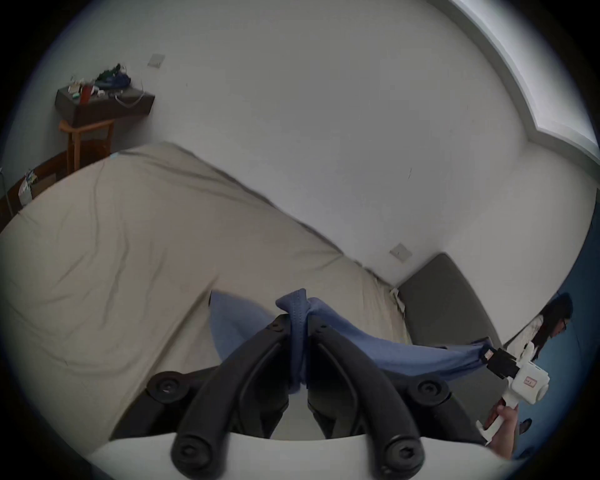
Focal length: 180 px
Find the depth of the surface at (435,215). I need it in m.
Looking through the camera, the surface at (435,215) is about 0.920 m away.
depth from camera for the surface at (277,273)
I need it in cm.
The camera is separated from the surface at (277,273) by 65.9 cm.
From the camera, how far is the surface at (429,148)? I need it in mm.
Seen from the camera, the surface at (429,148) lies at a depth of 716 mm.
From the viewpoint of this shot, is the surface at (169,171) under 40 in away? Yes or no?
Yes.
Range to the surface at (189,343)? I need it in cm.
Along the camera's viewing axis, the surface at (189,343) is 31.5 cm out.
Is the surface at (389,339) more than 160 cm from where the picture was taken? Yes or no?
No.
